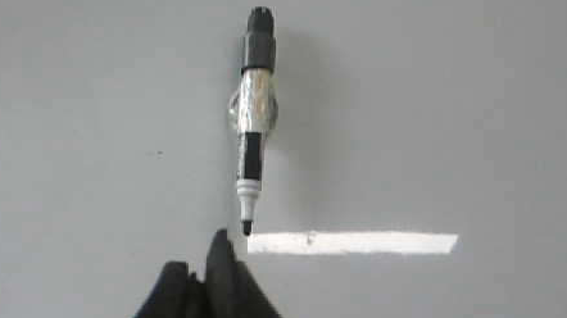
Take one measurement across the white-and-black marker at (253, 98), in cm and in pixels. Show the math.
Real span ≈ 12.5 cm
Endpoints: (253, 9), (253, 219)
Apparent span = 219 - 9 = 210 px
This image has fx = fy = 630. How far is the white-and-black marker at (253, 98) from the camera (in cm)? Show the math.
Distance from the camera = focal length · real span / apparent span = 630 · 12.5 / 210 = 37.5 cm
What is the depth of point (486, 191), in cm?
37.6
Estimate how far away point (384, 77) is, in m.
0.390
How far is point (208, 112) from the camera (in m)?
0.384
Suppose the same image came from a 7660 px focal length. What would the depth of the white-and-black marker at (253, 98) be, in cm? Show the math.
Distance from the camera = focal length · real span / apparent span = 7660 · 12.5 / 210 = 456.0 cm
